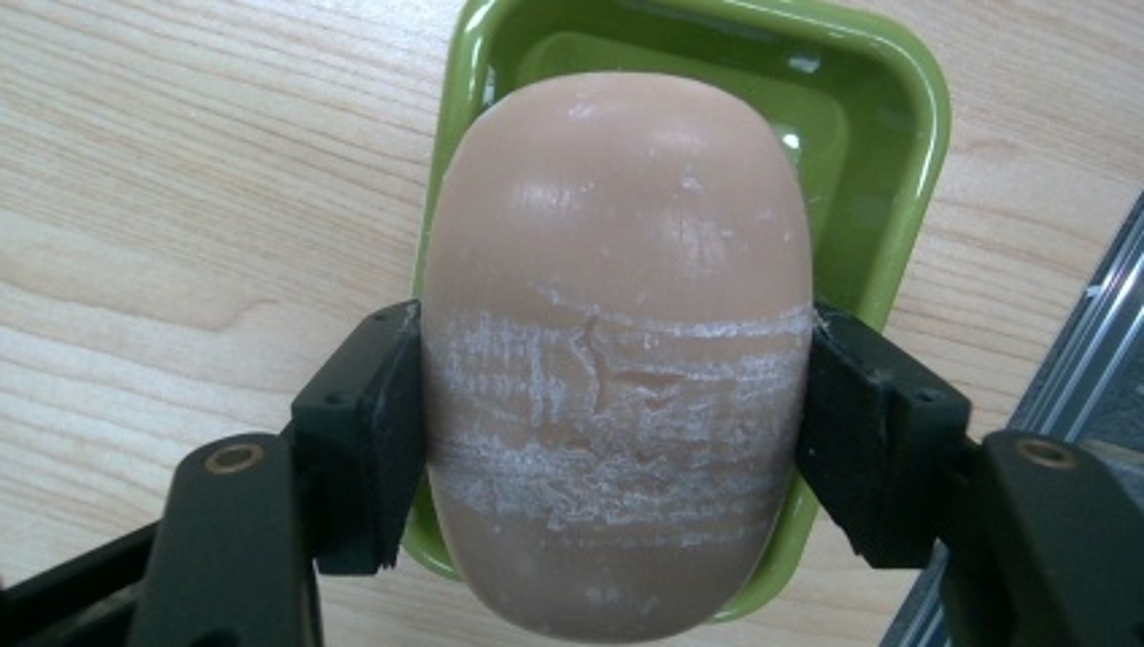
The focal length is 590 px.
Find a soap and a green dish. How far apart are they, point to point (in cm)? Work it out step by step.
Soap: pixel (616, 316), depth ≈ 7.1 cm
Green dish: pixel (832, 71), depth ≈ 11.5 cm
Difference in the image plane ≈ 6.7 cm
Depth difference = 11.5 − 7.1 = 4.4 cm
Straight-line distance = √(difference in the image plane² + depth difference²) = √(6.7² + 4.4²) = 8.0 cm
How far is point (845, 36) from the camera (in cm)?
10.3
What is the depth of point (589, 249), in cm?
7.0
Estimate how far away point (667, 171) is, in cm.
7.1
